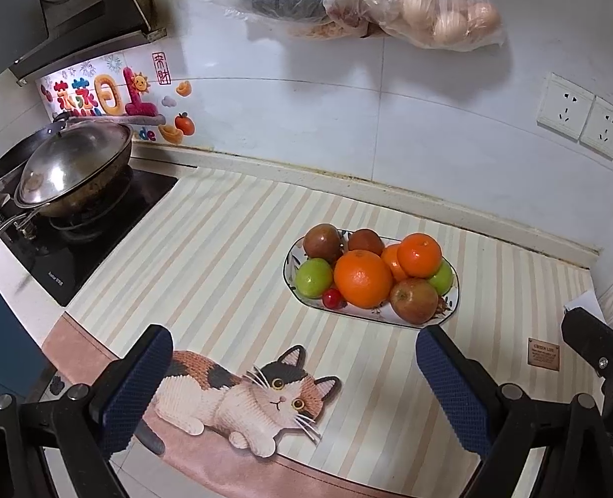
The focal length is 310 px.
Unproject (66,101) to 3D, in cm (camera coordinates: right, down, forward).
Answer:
(-84.8, -51.8, 74.3)

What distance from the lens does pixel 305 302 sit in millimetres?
439

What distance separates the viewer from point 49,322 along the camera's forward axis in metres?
0.432

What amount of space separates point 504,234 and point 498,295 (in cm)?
14.7

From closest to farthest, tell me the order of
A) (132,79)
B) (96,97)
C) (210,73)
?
(210,73)
(132,79)
(96,97)

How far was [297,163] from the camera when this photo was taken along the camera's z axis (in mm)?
637

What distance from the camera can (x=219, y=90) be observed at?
21.85 inches

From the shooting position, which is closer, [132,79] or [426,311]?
[426,311]

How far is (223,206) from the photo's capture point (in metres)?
0.628

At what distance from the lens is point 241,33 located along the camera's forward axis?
44.4 cm

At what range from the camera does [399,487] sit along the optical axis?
28.5cm

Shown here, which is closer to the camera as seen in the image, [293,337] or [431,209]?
[293,337]

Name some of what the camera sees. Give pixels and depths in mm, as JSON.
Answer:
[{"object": "striped mat", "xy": [210, 259], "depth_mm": 535}]

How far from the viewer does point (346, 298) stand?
429mm

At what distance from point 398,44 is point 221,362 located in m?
0.544

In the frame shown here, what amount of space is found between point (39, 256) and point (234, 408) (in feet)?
2.007

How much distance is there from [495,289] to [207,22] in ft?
2.367

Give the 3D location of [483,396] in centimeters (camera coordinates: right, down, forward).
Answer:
(5.0, 4.2, 6.9)
